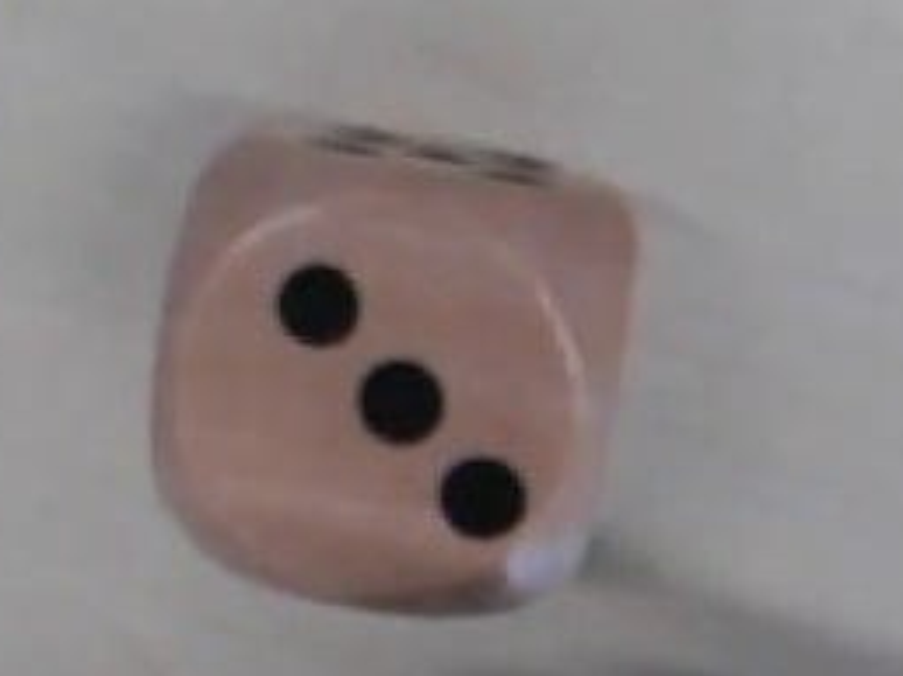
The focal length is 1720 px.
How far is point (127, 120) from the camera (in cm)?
13.6
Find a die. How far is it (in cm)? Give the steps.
Position in the image: (390, 345)
Edges: (162, 333), (615, 409)
Size in the image = √((615 − 162)² + (409 − 333)²) = 459 px
Physical size ≈ 3.0 cm
Depth = focal length × physical size / size in the image = 1720 × 3.0 / 459 = 11.2 cm
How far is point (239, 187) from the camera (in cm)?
11.3
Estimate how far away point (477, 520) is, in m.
0.11
